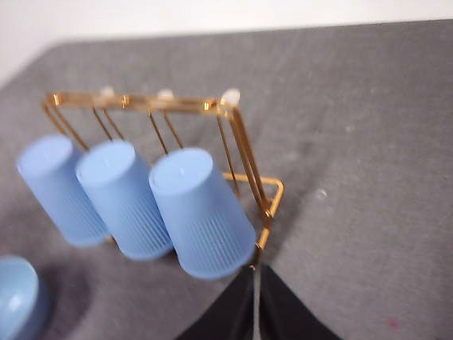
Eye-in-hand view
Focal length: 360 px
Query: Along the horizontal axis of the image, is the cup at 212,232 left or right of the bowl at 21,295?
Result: Right
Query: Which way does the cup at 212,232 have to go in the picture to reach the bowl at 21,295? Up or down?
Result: Down
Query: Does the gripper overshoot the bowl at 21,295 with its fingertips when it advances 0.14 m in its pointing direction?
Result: Nope
